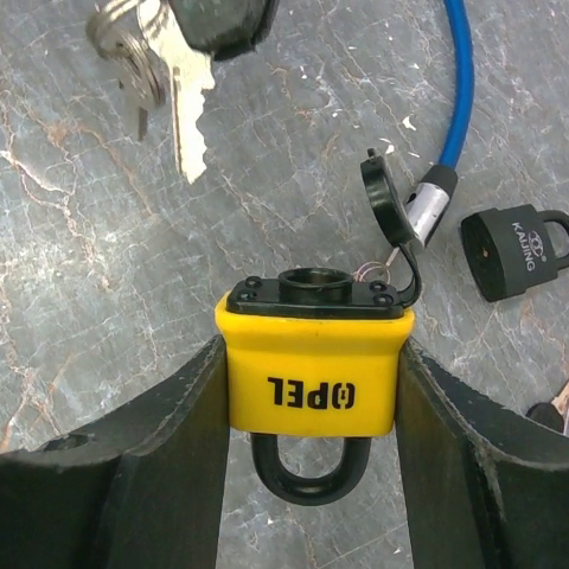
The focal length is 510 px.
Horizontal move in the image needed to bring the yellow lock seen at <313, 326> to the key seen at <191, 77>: left.
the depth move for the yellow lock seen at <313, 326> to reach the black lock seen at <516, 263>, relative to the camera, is farther
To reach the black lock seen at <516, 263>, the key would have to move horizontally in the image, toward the right.
